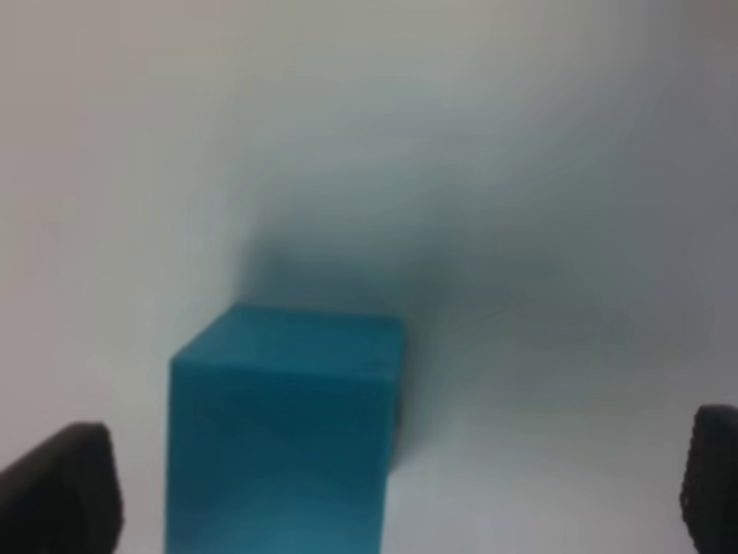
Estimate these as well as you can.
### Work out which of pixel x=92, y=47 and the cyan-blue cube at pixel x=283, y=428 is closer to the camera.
the cyan-blue cube at pixel x=283, y=428

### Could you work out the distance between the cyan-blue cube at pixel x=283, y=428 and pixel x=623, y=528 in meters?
0.094 metres

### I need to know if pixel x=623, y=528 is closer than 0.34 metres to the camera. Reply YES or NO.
YES

